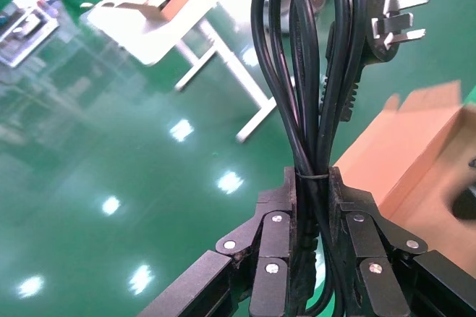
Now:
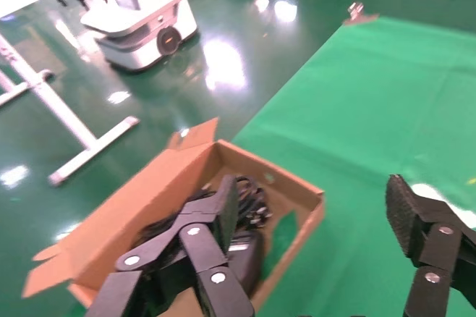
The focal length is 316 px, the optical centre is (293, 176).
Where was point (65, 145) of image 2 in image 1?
[242, 107]
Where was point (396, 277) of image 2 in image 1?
out of view
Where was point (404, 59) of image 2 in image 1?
out of view
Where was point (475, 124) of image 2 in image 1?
out of view
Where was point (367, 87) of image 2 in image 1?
out of view
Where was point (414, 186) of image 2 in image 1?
out of view
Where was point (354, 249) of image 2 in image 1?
out of view
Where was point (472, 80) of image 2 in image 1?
out of view
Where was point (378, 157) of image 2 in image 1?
out of view
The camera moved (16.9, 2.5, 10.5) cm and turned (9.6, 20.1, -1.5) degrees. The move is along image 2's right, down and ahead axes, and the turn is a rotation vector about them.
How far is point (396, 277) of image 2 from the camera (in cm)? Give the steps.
In image 1: out of view, so can't triangulate
Depth: about 35.1 cm
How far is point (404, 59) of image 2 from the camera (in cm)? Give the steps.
In image 1: out of view, so can't triangulate
Depth: about 58.0 cm
